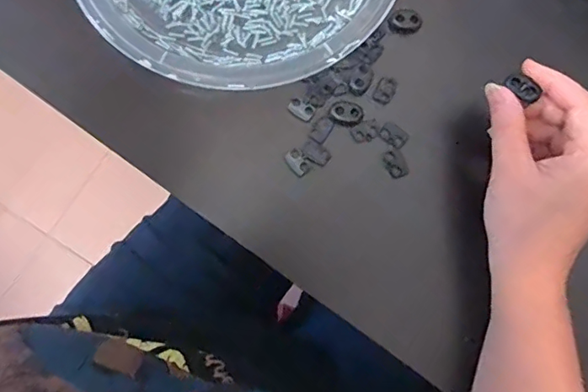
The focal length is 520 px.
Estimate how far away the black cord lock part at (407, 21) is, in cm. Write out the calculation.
Opposite edges: (387, 21), (422, 21)
Real span ≈ 2.5 cm
Apparent span = 422 − 387 = 35 px
Distance from the camera = focal length × real span / apparent span = 520 × 2.5 / 35 = 37.1 cm
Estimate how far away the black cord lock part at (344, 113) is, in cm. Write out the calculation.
Opposite edges: (328, 113), (364, 113)
Real span ≈ 2.4 cm
Apparent span = 364 − 328 = 36 px
Distance from the camera = focal length × real span / apparent span = 520 × 2.4 / 36 = 34.7 cm
